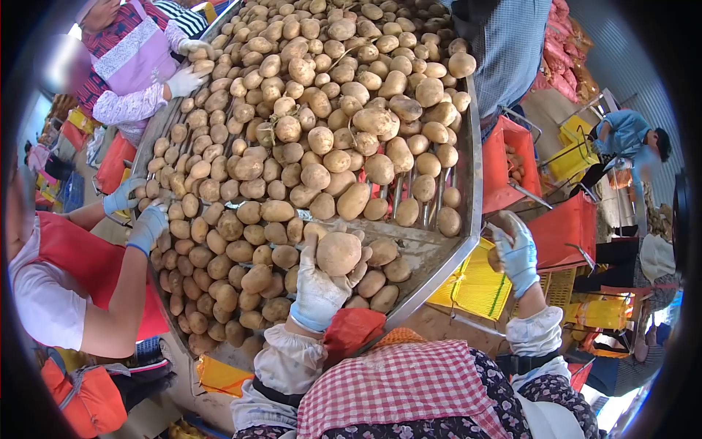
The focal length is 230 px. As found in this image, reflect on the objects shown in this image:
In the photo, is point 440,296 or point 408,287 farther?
point 440,296

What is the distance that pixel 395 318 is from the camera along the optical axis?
400mm

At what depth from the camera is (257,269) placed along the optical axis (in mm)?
395

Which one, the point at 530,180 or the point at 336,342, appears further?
the point at 530,180

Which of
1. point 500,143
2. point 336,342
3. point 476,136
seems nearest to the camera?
point 336,342

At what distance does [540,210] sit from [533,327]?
159.9 cm

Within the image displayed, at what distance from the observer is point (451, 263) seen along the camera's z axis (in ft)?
1.364

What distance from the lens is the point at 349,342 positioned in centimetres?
35.7

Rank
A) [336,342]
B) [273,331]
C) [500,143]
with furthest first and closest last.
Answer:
[500,143] → [336,342] → [273,331]

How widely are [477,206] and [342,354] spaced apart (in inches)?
16.14

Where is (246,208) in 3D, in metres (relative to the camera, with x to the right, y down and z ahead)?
(-0.213, -0.036, 0.439)

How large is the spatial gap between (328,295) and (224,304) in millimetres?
254

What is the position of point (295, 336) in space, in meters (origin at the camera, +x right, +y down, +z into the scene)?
(-0.075, 0.159, 0.288)

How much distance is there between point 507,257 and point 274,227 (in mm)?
439

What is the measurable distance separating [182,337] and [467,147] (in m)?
0.886

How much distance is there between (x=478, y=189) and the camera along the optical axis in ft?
1.411

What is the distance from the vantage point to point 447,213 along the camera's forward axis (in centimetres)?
44.1

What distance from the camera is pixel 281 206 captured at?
0.447 m

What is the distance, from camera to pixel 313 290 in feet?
1.002

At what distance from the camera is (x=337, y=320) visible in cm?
37.1

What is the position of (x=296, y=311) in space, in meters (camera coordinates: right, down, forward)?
(-0.075, 0.126, 0.307)

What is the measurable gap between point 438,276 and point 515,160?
74.1 cm

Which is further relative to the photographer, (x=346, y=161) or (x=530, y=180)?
(x=530, y=180)
